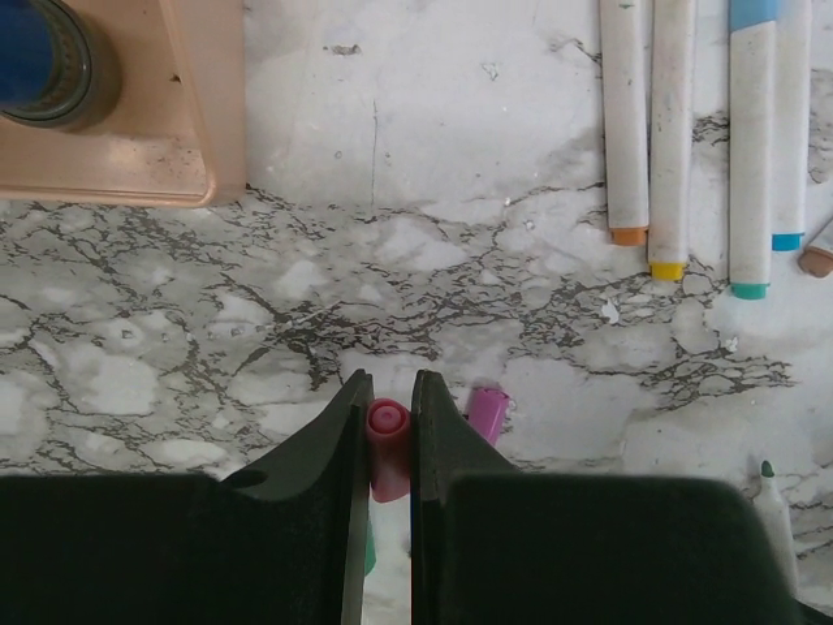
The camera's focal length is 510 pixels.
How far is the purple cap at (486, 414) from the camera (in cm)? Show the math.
Real size ≈ 1.2 cm
Opposite edges: (470, 410), (503, 419)
Size in pixels = √((503 − 470)² + (419 − 410)²) = 34 px
Distance from the camera = focal length × real size / size in pixels = 510 × 1.2 / 34 = 18.0 cm
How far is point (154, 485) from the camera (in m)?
0.033
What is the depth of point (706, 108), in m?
0.176
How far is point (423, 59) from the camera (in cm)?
15.8
